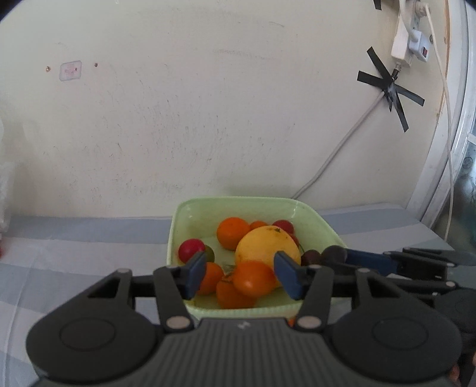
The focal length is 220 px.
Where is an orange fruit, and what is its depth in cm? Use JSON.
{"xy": [253, 278], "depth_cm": 14.9}
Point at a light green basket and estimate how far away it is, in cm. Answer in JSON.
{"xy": [175, 226], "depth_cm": 21.3}
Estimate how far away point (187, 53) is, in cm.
20.7
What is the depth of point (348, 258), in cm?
16.7
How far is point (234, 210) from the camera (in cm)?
27.5
